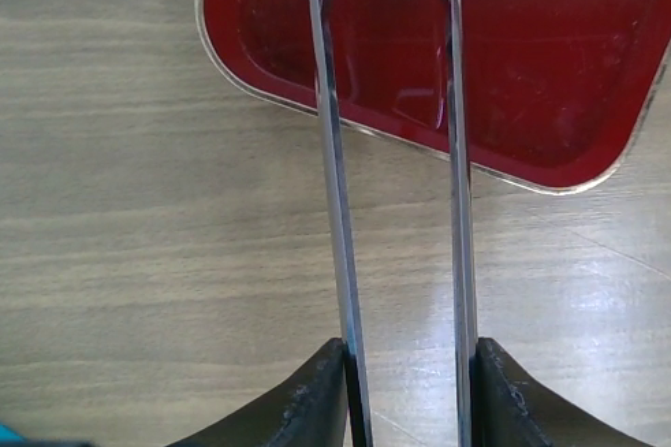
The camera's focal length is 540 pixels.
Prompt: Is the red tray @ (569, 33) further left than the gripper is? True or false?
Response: false

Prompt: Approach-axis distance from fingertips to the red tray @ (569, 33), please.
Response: 123mm

